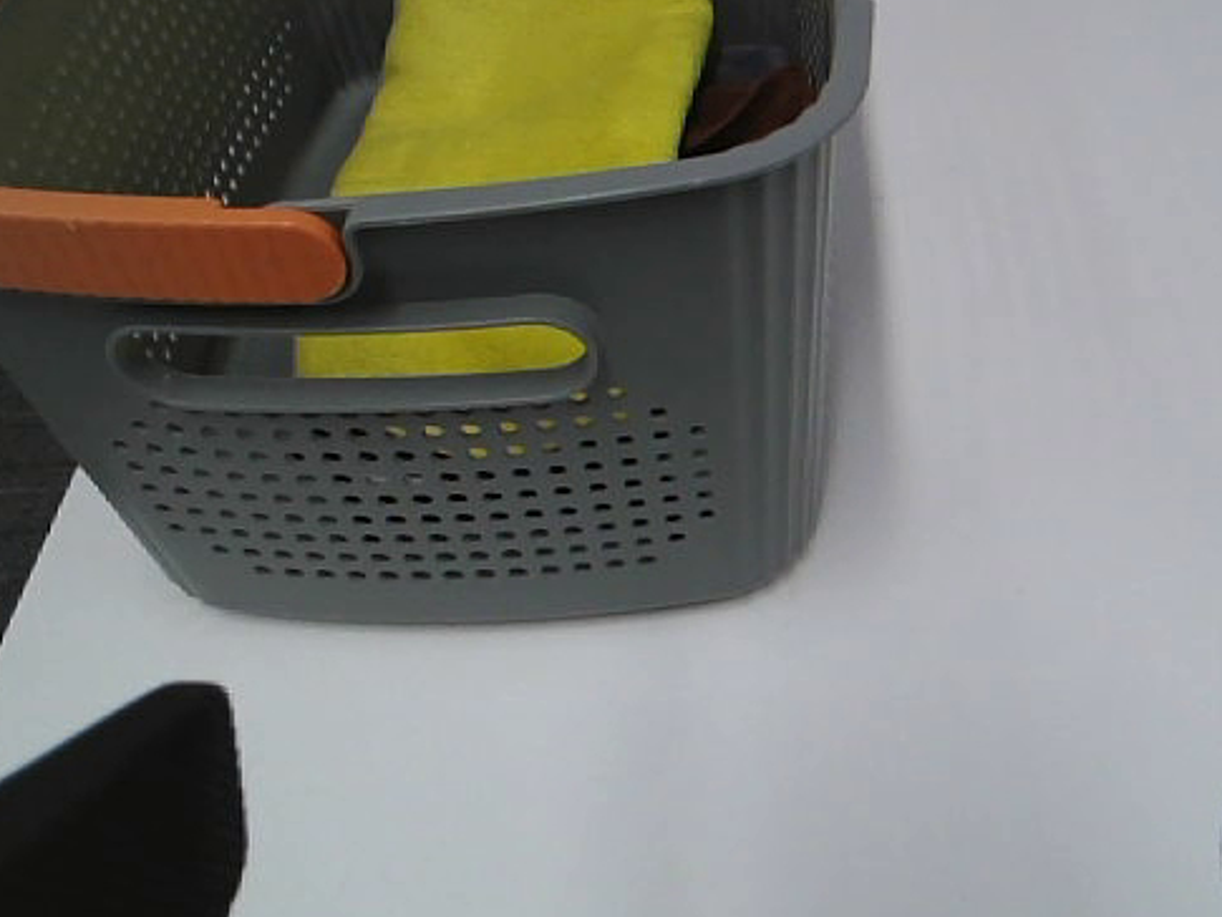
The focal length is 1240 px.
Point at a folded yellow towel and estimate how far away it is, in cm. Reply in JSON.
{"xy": [535, 64], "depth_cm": 52.3}
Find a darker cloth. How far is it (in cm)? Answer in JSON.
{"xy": [754, 94], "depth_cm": 52.3}
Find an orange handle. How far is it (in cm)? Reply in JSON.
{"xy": [142, 243], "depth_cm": 25.6}
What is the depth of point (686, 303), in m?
0.281
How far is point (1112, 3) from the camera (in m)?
0.615
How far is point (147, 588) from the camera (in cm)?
42.3
